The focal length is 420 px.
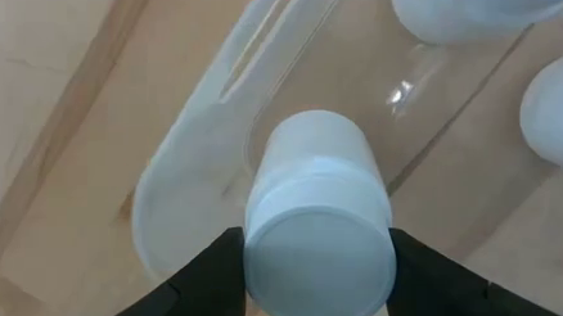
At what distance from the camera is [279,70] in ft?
0.57

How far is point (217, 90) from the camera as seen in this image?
0.577 feet

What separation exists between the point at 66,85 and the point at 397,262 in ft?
0.51

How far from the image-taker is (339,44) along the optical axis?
17.4 cm

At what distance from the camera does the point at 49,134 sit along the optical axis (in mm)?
180

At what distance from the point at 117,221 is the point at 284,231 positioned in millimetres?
124

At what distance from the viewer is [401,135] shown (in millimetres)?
180

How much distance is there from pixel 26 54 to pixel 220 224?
0.359 ft

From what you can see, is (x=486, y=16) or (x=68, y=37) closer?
(x=486, y=16)

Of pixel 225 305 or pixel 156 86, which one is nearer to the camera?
pixel 225 305

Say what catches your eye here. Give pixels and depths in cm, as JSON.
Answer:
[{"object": "white pill bottle", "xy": [319, 254], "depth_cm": 9.1}]

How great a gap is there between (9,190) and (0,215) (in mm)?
13

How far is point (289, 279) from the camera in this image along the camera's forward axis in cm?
9.3

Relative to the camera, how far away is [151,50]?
0.571 feet

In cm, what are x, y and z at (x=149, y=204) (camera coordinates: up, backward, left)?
(-2.1, -18.5, 5.9)

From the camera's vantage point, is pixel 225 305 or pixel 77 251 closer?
pixel 225 305

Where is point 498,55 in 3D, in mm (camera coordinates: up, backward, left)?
(42, -173, -89)

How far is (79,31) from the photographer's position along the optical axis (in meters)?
0.17
